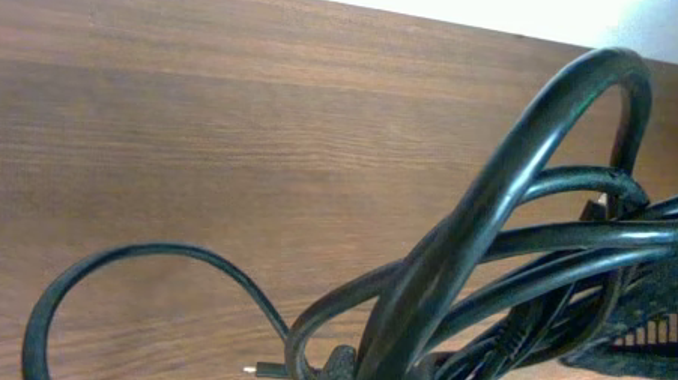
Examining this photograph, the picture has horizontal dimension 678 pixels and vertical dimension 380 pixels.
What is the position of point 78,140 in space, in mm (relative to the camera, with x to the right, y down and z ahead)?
(-212, -40, 417)

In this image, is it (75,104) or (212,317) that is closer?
(212,317)

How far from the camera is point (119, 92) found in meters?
0.453

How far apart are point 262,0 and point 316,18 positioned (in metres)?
0.065

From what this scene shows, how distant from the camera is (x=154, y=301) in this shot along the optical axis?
0.369 metres

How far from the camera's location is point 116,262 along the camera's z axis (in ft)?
1.230

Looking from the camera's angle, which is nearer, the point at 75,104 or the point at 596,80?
the point at 596,80

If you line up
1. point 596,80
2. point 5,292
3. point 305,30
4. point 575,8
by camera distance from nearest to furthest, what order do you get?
point 596,80 < point 5,292 < point 305,30 < point 575,8

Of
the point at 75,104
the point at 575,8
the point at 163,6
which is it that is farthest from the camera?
the point at 575,8

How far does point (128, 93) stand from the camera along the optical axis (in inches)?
17.92

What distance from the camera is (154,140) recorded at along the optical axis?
0.439m

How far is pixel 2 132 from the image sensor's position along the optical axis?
40.0 cm

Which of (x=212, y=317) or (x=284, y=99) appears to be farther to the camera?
(x=284, y=99)

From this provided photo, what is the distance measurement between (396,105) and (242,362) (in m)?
0.328

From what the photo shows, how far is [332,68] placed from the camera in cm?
55.9

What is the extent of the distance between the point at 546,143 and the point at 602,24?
32.00 inches

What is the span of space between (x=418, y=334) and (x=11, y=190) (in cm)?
39.5

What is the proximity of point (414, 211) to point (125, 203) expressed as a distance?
0.261 metres

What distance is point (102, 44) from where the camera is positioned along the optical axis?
475mm

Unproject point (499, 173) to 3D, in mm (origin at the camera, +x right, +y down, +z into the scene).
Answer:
(26, -3, 76)

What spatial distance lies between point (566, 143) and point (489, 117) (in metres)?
0.121

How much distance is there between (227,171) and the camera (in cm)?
44.6

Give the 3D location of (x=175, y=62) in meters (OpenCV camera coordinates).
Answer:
(-0.158, -0.124, 0.490)
